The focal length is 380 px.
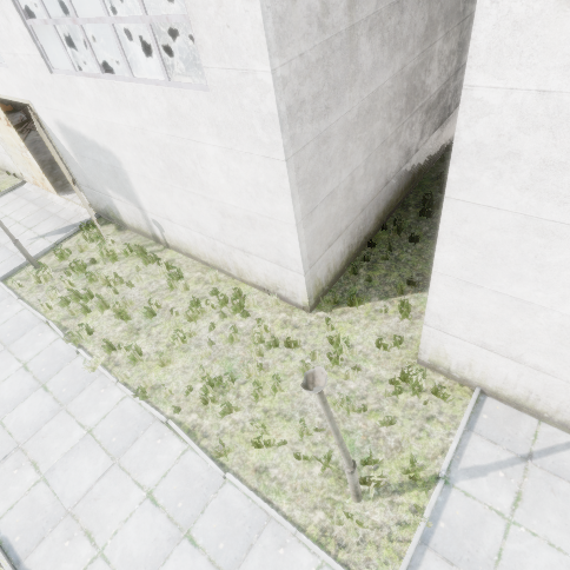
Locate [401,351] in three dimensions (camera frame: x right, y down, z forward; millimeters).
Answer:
(2420, 1377, 7902)

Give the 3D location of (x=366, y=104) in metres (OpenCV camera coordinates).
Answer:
(1.68, -3.72, 7.66)

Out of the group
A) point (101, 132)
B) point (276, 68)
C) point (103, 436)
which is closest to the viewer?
point (276, 68)

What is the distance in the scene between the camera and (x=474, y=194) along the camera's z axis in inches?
182

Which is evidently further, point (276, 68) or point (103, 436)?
point (103, 436)

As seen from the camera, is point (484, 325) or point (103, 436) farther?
point (103, 436)

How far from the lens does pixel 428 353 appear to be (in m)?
7.24

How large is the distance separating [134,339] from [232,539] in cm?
506

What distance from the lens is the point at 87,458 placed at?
7.29 metres

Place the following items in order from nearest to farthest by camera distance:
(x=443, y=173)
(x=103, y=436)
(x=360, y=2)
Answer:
(x=360, y=2) < (x=103, y=436) < (x=443, y=173)

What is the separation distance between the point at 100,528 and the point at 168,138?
7.30m

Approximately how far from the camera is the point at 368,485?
20.5 feet

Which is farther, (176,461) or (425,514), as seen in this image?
(176,461)

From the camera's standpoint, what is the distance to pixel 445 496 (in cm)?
600

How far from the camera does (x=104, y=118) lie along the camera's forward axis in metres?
8.86

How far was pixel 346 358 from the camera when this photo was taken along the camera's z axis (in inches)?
314

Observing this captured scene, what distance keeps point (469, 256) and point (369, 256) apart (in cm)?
455

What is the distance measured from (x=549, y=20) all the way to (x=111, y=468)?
29.0 feet

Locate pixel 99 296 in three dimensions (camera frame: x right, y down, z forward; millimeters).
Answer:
(-4901, 281, 9961)

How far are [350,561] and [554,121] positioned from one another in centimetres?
620

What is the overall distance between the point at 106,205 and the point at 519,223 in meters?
12.0

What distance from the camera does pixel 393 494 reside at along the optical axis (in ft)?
20.1

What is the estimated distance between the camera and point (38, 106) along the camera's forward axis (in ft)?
35.1
